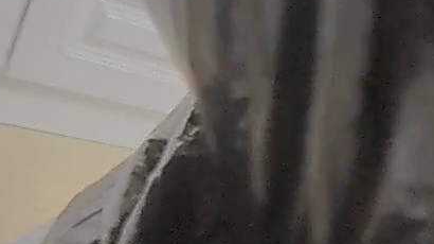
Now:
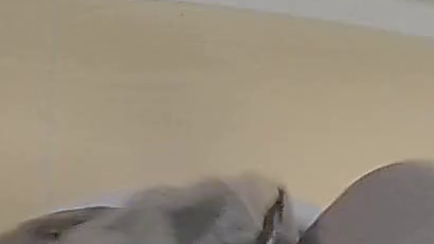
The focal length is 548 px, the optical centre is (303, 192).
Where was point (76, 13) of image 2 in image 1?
[2, 140]
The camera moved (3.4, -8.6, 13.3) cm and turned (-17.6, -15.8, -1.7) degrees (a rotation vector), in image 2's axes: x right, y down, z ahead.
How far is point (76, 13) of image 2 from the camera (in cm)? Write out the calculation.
In image 1: (2, 140)
Lens distortion: too large to triangulate
Estimated depth ≈ 47.0 cm
